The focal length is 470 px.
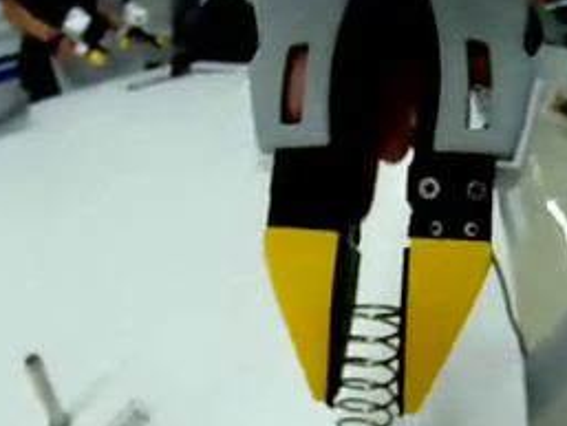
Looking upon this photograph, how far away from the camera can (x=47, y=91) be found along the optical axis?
1305mm

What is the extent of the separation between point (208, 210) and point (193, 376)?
0.887 ft

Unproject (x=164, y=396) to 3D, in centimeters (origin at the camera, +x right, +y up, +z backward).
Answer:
(-8.2, -11.8, -28.7)

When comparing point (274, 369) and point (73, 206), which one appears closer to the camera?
point (274, 369)

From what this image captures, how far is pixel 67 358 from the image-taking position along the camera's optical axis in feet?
1.030

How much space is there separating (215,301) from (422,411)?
7.60 inches

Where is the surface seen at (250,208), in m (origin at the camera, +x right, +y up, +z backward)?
(-0.039, 0.006, -0.556)

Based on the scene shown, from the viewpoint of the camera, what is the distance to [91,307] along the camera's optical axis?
0.371 meters

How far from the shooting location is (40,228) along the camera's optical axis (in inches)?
19.71

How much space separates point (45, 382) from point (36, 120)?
94.9cm

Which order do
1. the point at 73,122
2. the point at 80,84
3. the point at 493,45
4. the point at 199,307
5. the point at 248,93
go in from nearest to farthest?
1. the point at 493,45
2. the point at 199,307
3. the point at 73,122
4. the point at 248,93
5. the point at 80,84

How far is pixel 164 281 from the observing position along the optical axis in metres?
0.412

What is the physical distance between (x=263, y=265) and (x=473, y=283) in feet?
1.134

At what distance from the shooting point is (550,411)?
278 millimetres

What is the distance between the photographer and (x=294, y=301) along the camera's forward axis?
11.8 cm

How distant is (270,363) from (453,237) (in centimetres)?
24.2

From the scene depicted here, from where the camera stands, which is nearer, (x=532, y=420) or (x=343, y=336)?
(x=343, y=336)

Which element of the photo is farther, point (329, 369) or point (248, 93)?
point (248, 93)

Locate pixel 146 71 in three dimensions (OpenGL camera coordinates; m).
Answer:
(-0.504, 0.525, -1.619)

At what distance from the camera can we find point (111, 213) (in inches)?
21.25

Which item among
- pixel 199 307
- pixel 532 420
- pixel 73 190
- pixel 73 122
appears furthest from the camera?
pixel 73 122

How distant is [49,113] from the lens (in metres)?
1.060

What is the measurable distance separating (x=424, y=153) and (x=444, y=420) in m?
0.229
